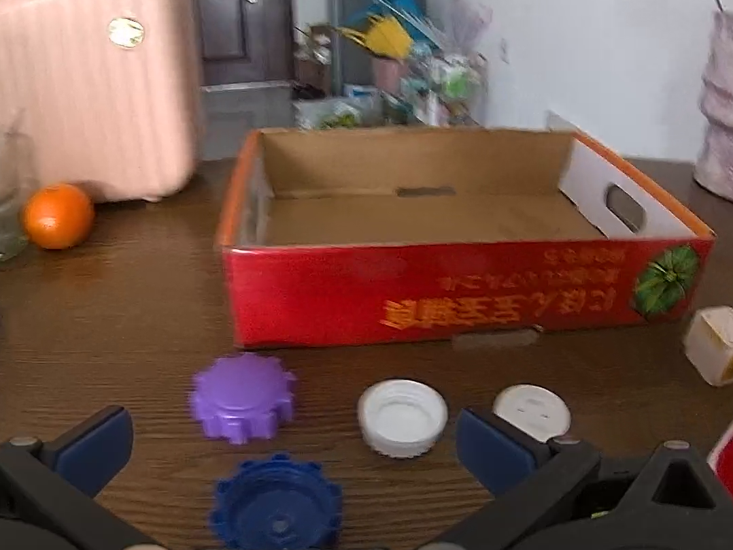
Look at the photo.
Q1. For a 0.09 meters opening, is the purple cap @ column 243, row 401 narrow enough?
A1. Yes

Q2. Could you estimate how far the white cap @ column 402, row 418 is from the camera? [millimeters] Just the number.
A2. 238

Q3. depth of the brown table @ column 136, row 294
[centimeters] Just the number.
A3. 36.6

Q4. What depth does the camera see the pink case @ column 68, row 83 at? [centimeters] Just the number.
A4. 41.4

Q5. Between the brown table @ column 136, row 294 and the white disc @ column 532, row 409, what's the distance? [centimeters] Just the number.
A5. 27.9

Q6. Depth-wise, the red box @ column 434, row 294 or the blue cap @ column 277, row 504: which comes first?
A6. blue cap

